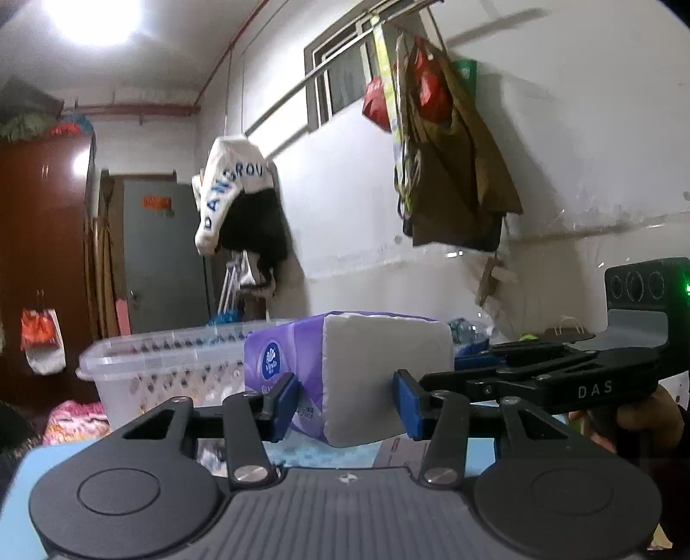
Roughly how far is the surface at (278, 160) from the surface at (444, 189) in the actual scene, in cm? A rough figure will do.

Around 120 cm.

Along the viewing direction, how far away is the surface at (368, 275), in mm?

Around 1201 mm.

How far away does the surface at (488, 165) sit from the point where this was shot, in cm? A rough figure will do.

Around 65 cm.

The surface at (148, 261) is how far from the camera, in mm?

Around 2348 mm.

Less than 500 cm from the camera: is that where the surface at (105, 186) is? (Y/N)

Y.

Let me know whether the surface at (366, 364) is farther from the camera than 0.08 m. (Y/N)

Y.

